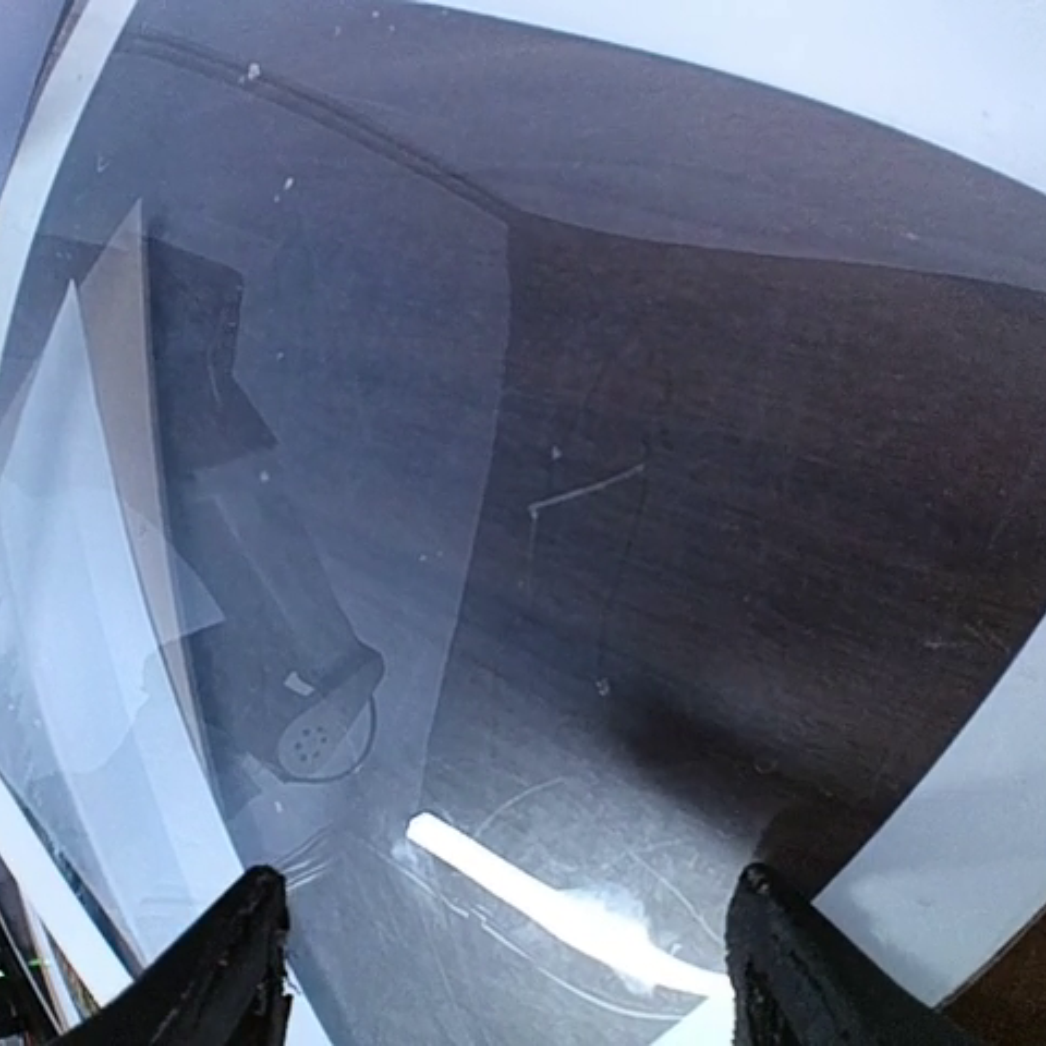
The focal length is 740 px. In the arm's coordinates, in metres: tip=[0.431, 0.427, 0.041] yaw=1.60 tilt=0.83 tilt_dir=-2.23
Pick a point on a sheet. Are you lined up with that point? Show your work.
Sheet: at (554, 434)
Spot straight below the gripper: (593, 868)
Error right in the image ≈ -0.004 m
Error up in the image ≈ 0.069 m
Image right, in the arm's axes = (cos(yaw), sin(yaw)) = (cos(1.60), sin(1.60)) = (-0.029, 1.000)
Image up, in the arm's axes = (-sin(yaw), cos(yaw)) = (-1.000, -0.029)
Move = error right × image right + error up × image up = -0.004 × (-0.029, 1.000) + 0.069 × (-1.000, -0.029) = (-0.069, -0.006) m
Target = tip + move = (0.431, 0.427) + (-0.069, -0.006) = (0.362, 0.421) m
Distance to move = √((-0.069)² + (-0.006)²) = 0.069 m
Lined up (within 0.02 m)? 0.069 ≥ 0.02, so no
